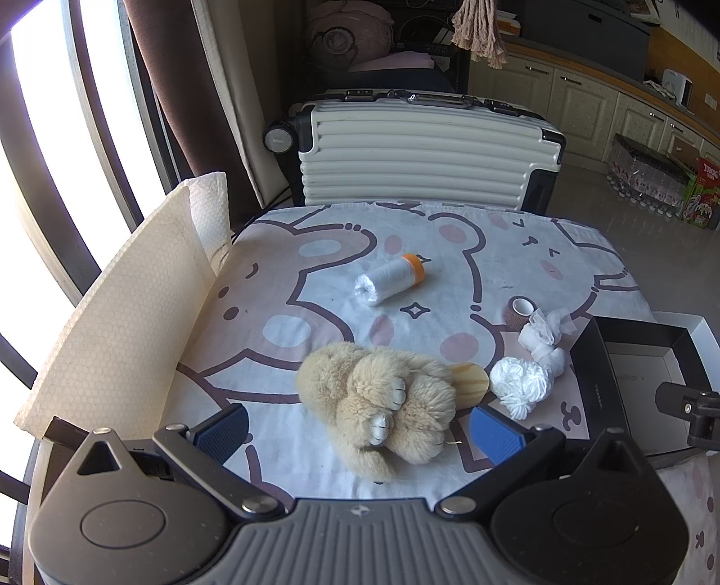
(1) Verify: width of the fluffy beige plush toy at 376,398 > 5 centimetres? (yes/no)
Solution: yes
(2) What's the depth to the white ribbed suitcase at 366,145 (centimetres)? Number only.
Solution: 49.9
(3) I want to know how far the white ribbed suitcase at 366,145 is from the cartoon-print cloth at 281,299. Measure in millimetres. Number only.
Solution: 295
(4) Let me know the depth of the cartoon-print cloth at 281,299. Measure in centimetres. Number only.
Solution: 44.9
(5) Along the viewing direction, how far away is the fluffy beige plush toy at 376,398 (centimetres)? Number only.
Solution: 27.2
